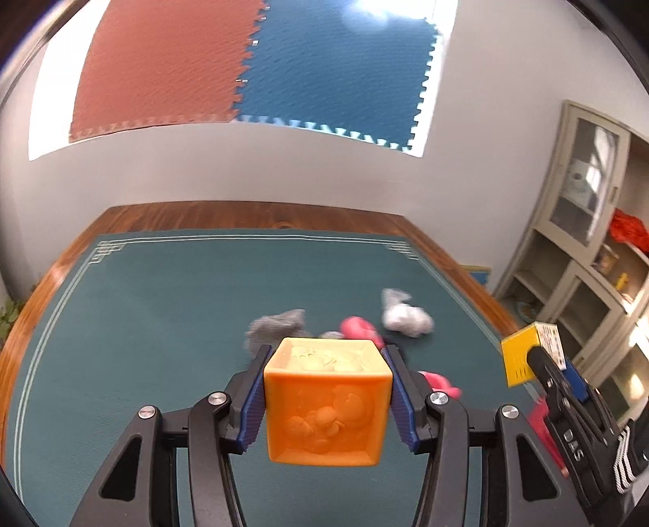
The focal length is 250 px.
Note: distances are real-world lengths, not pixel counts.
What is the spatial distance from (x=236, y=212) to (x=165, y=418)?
579 mm

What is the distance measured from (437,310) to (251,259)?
334 millimetres

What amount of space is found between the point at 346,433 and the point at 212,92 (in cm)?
74.0

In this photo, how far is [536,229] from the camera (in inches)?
41.14

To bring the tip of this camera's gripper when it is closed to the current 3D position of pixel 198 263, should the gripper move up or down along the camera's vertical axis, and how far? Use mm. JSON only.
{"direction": "up", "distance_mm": 72}

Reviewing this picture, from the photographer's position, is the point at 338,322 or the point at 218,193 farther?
the point at 218,193

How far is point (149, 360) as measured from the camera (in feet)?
0.709

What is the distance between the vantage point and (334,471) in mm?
175

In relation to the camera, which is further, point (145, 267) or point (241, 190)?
point (241, 190)

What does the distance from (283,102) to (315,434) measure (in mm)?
721

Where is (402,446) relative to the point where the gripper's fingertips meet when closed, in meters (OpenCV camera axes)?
(0.075, 0.125, 0.072)

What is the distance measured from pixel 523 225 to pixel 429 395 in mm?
1513

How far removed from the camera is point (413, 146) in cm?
69.1

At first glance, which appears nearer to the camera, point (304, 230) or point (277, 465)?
point (277, 465)

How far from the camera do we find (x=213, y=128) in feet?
1.670

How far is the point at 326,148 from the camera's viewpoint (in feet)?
2.079

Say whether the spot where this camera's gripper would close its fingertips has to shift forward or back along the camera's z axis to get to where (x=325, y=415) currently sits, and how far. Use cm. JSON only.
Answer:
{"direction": "back", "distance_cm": 4.7}

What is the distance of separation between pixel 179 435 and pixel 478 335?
17.18 inches

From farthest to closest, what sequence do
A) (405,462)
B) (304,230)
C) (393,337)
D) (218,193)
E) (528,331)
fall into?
(218,193) > (304,230) > (393,337) > (405,462) > (528,331)

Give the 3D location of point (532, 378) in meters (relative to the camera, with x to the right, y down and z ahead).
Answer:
(0.167, 0.075, 0.142)

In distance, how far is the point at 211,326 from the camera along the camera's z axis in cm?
28.0

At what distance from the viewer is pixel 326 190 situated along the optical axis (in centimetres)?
71.1

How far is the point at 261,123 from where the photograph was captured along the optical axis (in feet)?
1.810

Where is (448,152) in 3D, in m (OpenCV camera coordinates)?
(0.427, -0.472, 0.721)

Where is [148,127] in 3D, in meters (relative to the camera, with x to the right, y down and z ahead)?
(-0.480, -0.425, 0.437)

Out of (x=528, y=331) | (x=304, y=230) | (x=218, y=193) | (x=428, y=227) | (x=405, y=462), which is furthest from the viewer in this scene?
(x=428, y=227)

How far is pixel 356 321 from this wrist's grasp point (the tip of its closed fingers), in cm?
10.9
